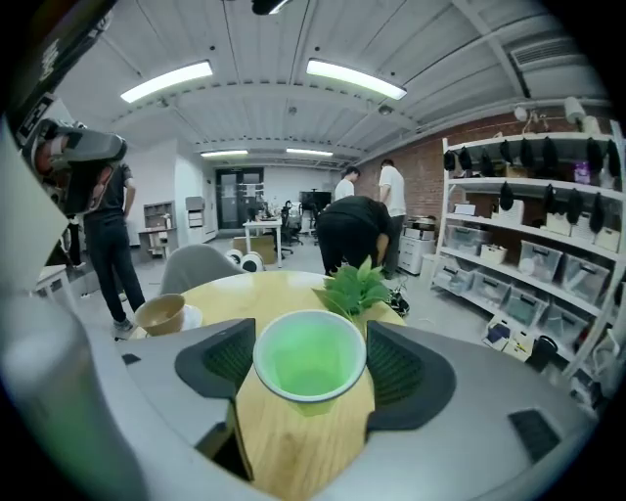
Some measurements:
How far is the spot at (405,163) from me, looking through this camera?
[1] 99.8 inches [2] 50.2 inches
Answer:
[1]
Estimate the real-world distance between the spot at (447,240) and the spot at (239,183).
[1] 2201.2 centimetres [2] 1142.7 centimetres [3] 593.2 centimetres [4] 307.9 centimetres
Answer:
[3]
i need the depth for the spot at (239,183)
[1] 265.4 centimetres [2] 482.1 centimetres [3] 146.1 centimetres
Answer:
[2]
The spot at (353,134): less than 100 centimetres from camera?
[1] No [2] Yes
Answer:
[1]
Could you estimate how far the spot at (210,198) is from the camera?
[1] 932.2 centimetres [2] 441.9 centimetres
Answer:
[2]
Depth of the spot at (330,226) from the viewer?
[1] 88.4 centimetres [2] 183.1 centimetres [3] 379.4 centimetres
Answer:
[1]
